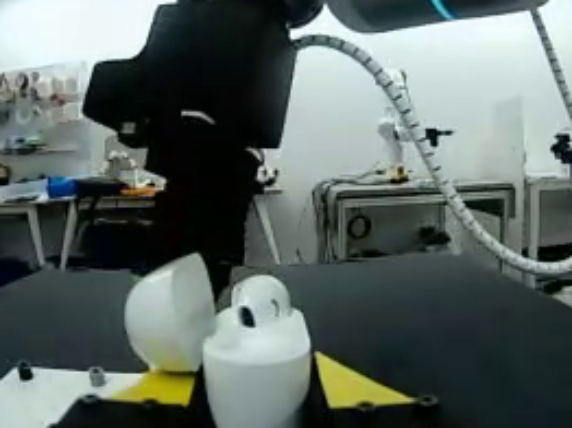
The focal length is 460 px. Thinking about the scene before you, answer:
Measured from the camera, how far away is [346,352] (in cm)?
36.8

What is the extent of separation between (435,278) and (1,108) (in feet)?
11.601

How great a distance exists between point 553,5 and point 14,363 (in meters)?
4.040

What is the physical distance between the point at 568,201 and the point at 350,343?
11.358 feet

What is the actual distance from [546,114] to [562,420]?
345.6cm

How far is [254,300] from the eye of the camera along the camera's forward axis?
11.2 cm

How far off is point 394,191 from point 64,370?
6.682 feet

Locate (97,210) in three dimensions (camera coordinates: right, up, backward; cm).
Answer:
(-115.5, 1.0, -266.0)

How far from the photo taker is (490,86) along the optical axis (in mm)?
3028

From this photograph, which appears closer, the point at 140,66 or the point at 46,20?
the point at 140,66

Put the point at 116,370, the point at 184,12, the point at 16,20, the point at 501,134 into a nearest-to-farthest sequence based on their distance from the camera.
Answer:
the point at 184,12 → the point at 116,370 → the point at 501,134 → the point at 16,20

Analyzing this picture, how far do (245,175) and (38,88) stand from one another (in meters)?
3.433

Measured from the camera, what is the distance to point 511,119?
8.596 ft

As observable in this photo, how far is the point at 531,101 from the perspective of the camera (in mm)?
3033

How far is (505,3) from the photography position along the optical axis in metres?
0.264

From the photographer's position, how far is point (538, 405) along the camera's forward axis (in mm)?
249

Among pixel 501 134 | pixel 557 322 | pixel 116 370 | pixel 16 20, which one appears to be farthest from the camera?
pixel 16 20

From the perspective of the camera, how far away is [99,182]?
2.519 meters

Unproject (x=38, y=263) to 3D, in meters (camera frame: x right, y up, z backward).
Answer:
(-1.680, -0.357, -2.807)

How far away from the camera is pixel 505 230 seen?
2.355 metres

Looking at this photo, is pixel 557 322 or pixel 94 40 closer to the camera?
pixel 557 322

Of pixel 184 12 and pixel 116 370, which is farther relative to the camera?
pixel 116 370

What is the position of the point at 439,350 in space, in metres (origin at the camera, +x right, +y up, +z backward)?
(0.127, -0.113, -0.354)
